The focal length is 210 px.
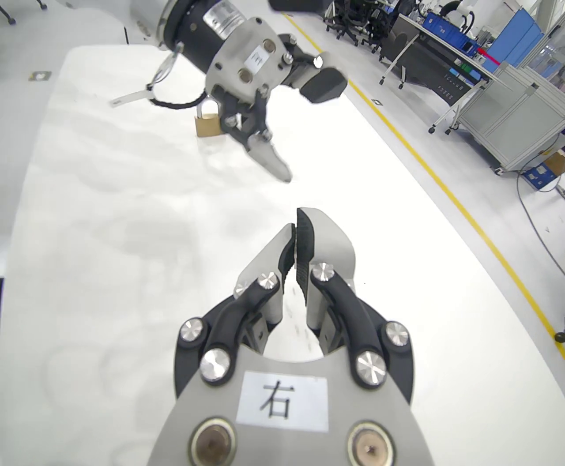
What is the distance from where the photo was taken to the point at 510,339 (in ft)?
0.918

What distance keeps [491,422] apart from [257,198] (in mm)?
381

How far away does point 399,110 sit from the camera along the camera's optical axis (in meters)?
2.509

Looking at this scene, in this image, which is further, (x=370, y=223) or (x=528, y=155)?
(x=528, y=155)

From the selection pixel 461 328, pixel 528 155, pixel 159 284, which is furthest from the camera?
pixel 528 155

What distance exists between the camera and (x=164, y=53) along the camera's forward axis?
0.435 meters

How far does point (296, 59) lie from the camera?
7.80 inches

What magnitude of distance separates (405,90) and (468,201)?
203.9 centimetres

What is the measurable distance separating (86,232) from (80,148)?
14.4cm

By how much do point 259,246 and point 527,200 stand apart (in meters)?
3.338

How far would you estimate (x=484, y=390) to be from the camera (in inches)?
9.08

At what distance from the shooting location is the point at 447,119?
9.173 feet

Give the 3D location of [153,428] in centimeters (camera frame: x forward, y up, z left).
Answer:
(15.0, -16.0, 11.0)

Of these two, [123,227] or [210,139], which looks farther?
[210,139]

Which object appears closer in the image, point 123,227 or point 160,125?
point 123,227

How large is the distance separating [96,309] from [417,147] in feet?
8.433

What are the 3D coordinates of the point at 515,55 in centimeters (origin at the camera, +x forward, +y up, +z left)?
(383.8, 342.3, -449.7)

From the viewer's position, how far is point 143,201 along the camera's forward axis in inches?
9.82

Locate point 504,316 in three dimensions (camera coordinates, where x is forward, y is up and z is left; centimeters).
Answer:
(29.9, -13.5, -31.3)

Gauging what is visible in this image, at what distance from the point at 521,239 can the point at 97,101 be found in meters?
2.796

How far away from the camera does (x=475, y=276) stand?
324 millimetres

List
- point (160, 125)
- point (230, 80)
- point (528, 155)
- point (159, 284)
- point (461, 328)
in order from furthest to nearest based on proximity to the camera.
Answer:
point (528, 155) → point (160, 125) → point (461, 328) → point (159, 284) → point (230, 80)

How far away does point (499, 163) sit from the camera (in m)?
2.608
